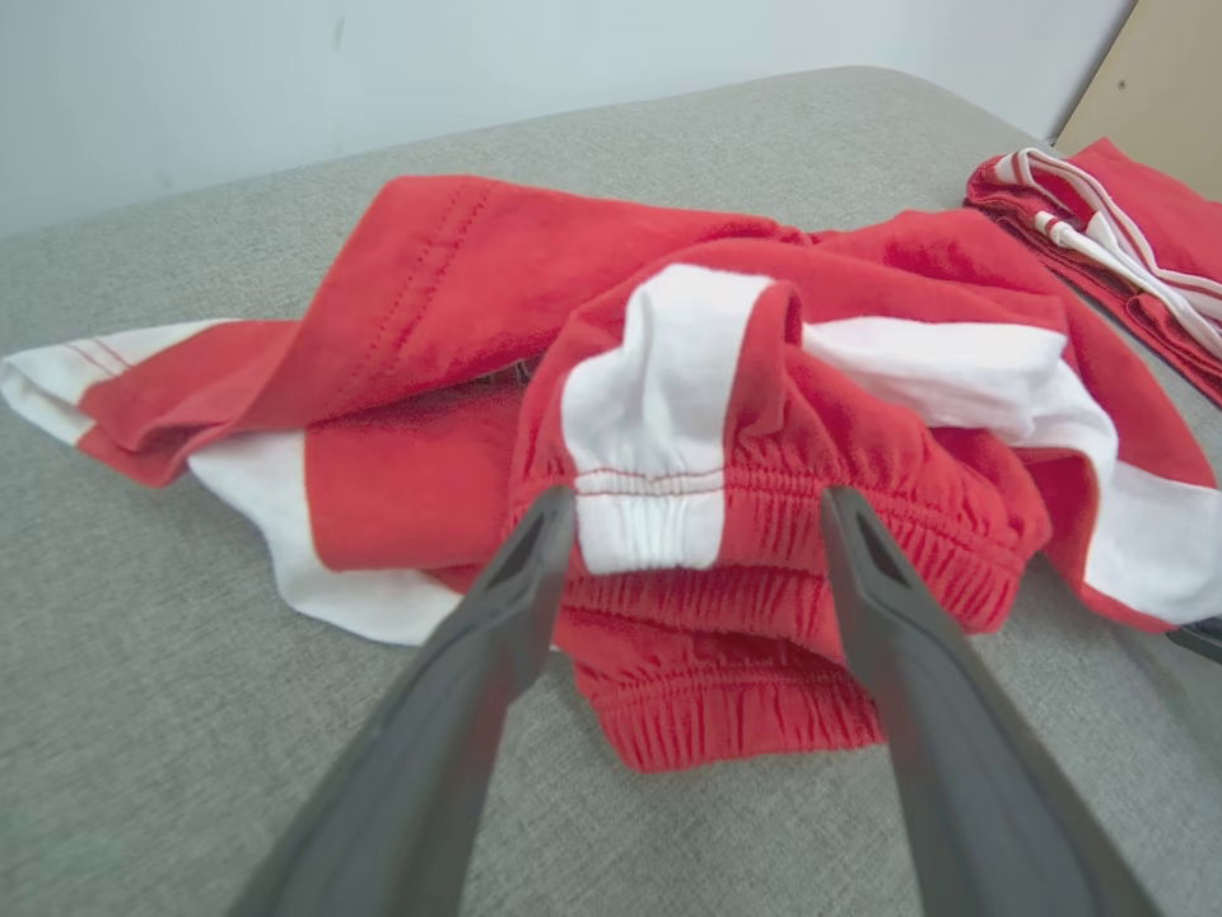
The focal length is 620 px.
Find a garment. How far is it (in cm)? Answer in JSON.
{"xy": [682, 361], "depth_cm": 8.8}
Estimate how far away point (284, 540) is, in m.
0.116
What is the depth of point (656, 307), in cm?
8.8
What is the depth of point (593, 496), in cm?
9.5
